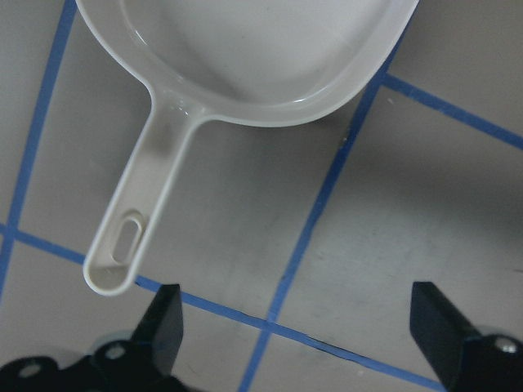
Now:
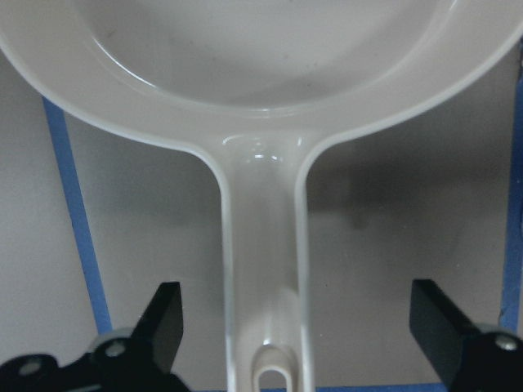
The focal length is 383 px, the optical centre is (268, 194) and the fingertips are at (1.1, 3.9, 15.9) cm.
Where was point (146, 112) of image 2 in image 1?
[130, 49]
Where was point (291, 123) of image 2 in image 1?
[204, 100]
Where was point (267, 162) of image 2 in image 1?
[182, 113]
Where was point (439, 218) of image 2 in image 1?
[269, 203]
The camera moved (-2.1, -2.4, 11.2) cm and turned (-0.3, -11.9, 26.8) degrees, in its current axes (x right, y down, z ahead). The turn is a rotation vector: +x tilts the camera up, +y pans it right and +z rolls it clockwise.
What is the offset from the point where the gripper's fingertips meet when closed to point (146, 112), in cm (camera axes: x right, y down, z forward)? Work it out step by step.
In image 1: (130, 49)
Lens distortion: small
With the camera's turn undone = (130, 49) rotated by (0.3, 11.9, -26.8) degrees = (165, 112)
Shift in x = 165 - 146 = 19 px
Pixels from centre = 165 - 268 = -103 px
Depth = (focal length * move right - pixels from centre * move ahead) / shift = (383 * (-2.1) - (-103) * 11.2) / 19 = (-804.3 - (-1153.6)) / 19 = 349.3 / 19 = 18.4 cm
Right of the camera = (x - centre x) * depth / focal length = (146 - 268) * 18.4 / 383 = -5.9 cm
Down from the camera = (y - centre y) * depth / focal length = (112 - 194) * 18.4 / 383 = -3.9 cm
From the fingertips = (right, down, depth) - fingertips = (-5.9, -3.9, 18.4) - (1.1, 3.9, 15.9) = (-7.0, -7.8, 2.5) cm
Between the fingers? no
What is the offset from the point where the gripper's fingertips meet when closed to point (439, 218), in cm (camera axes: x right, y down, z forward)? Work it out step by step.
In image 1: (269, 203)
Lens distortion: small
With the camera's turn undone = (269, 203) rotated by (0.3, 11.9, -26.8) degrees = (350, 181)
Shift in x = 350 - 439 = -89 px
Pixels from centre = 350 - 268 = 82 px
Depth = (focal length * move right - pixels from centre * move ahead) / shift = (383 * (-2.1) - 82 * 11.2) / (-89) = (-804.3 - 918.4) / (-89) = -1722.7 / (-89) = 19.4 cm
Right of the camera = (x - centre x) * depth / focal length = (439 - 268) * 19.4 / 383 = 8.7 cm
Down from the camera = (y - centre y) * depth / focal length = (218 - 194) * 19.4 / 383 = 1.2 cm
From the fingertips = (right, down, depth) - fingertips = (8.7, 1.2, 19.4) - (1.1, 3.9, 15.9) = (7.6, -2.7, 3.5) cm
Between the fingers? no
